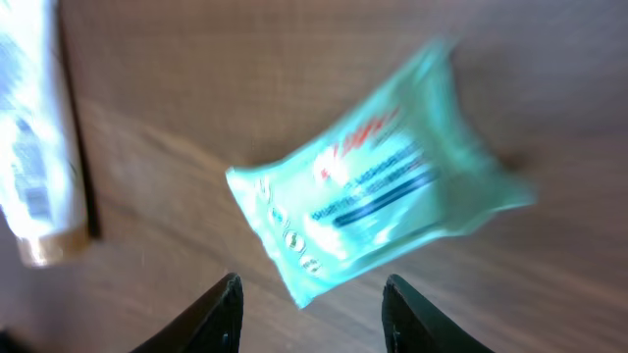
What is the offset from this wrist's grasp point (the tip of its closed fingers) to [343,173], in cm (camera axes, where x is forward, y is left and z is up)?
(4.4, -1.4, 3.6)

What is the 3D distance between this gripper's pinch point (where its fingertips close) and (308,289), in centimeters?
8.8

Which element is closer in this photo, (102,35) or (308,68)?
(308,68)

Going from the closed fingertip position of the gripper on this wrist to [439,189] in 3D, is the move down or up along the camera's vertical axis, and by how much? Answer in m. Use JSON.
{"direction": "up", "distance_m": 0.029}

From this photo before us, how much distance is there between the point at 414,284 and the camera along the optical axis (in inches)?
6.57

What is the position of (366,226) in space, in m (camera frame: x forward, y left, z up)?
(0.141, -0.025, -0.023)

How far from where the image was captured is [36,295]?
1.242 feet

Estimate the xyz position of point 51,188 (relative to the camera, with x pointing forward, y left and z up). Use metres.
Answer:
(0.249, 0.205, -0.011)

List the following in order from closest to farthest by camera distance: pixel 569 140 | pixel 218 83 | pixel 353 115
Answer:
pixel 569 140 < pixel 353 115 < pixel 218 83

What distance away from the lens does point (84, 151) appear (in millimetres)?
270

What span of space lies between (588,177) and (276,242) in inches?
5.55

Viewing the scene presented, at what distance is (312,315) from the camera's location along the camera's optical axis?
0.201 meters

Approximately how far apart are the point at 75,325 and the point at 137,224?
19.8 centimetres

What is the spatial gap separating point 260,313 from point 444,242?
0.443 feet

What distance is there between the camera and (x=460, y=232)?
0.148 metres

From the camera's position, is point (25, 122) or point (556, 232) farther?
point (25, 122)

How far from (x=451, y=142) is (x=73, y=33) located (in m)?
0.283

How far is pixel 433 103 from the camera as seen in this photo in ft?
0.450

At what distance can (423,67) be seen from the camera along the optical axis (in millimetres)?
142

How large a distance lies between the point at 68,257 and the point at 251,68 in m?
0.227

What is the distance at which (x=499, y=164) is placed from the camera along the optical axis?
0.451 feet

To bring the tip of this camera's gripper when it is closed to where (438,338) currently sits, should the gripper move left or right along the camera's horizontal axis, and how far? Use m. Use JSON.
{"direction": "right", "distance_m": 0.024}

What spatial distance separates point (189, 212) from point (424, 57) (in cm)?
18.2

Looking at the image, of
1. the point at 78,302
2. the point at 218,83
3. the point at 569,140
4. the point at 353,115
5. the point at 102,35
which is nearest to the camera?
the point at 569,140

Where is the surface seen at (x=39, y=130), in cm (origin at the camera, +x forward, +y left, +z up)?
(24.2, 20.8, 3.4)

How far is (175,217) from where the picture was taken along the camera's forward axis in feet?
0.779

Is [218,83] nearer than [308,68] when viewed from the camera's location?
No
